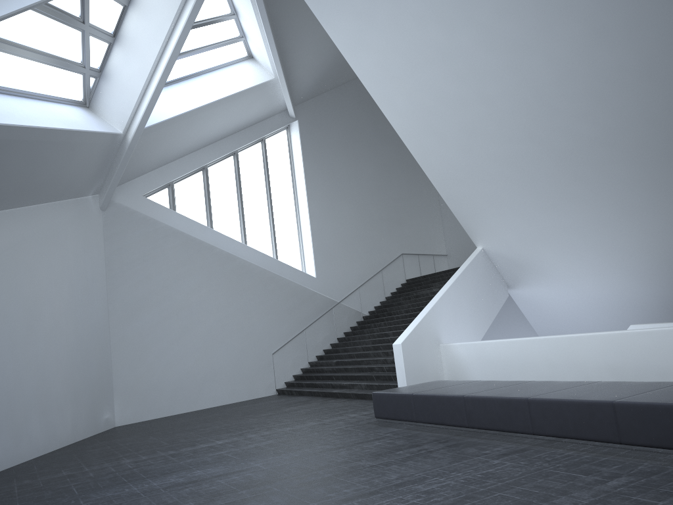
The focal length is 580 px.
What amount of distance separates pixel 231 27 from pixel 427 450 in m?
13.3

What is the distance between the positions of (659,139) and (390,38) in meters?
5.41

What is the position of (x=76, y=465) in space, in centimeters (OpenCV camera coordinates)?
(-425, 348, 952)

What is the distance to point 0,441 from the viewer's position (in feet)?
32.8

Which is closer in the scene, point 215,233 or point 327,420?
point 327,420

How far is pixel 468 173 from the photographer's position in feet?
47.8

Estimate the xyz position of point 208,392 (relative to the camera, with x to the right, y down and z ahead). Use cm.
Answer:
(-368, 400, 1668)

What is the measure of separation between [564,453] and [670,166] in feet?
21.1

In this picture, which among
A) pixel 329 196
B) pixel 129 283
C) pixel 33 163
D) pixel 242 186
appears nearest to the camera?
pixel 33 163

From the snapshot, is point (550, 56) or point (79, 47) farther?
point (79, 47)

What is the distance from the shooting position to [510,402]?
7292mm

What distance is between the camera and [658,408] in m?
5.68

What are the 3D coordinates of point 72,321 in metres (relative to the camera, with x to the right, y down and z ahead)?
(-5.92, 1.55, 13.07)

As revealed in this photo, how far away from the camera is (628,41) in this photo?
28.7 feet

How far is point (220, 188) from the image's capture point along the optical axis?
19.1 metres

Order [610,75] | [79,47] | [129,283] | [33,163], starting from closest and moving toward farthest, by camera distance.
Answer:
[610,75] → [33,163] → [79,47] → [129,283]

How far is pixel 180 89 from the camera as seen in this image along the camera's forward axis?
635 inches

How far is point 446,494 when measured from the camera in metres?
5.45

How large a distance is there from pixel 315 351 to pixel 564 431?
45.3ft

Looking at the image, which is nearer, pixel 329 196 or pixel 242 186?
pixel 242 186

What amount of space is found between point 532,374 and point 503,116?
5.28m

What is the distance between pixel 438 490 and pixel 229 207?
583 inches

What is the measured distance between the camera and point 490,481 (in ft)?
18.8
